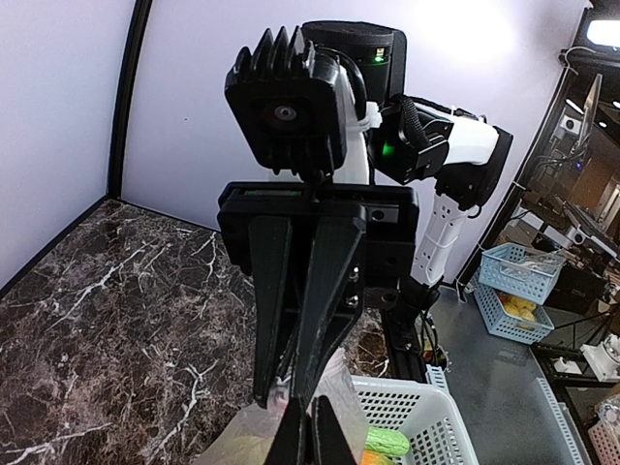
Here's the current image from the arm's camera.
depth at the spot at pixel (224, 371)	47 cm.
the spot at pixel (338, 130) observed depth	10 cm.
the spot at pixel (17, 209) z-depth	44 cm.
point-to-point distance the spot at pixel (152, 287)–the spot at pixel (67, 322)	18 cm.
